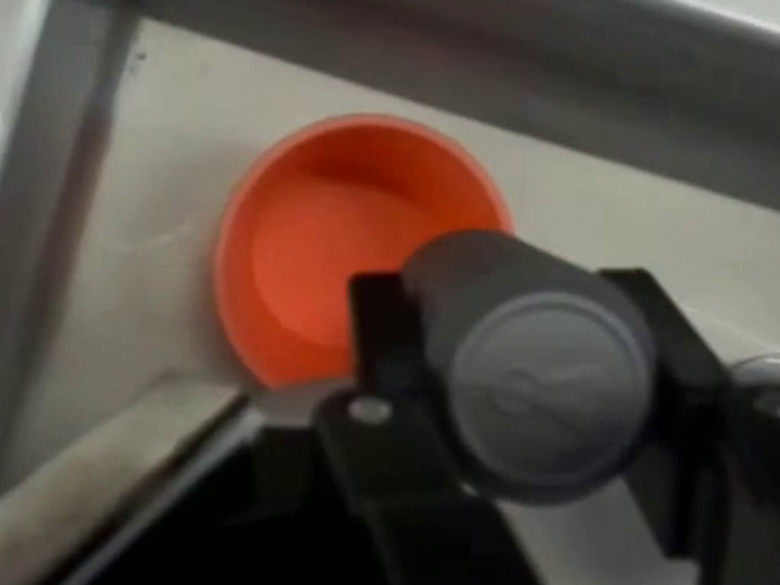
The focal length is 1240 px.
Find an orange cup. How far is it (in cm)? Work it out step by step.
Position in the image: (364, 184)
Edge pixels: (226, 332), (447, 138)
Apparent size = √((447 - 226)² + (332 - 138)²) = 294 px
Actual size ≈ 5.5 cm
Depth = focal length × actual size / apparent size = 1240 × 5.5 / 294 = 23.2 cm
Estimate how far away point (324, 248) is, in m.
0.255
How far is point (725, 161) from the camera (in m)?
0.276
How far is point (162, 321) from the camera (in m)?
0.268
